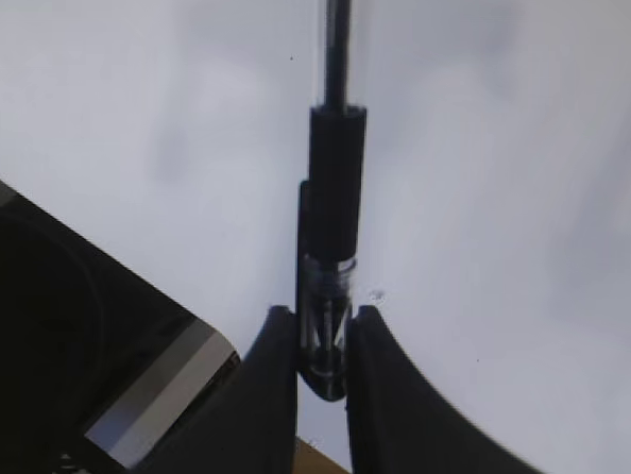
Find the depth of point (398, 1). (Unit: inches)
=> 10.1 in.
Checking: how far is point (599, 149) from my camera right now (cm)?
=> About 26.8 cm.
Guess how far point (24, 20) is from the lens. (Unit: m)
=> Maybe 0.266 m.
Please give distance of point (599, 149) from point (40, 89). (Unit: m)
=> Close to 0.293 m.
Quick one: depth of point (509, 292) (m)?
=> About 0.288 m.
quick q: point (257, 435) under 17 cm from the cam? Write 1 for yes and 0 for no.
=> 1
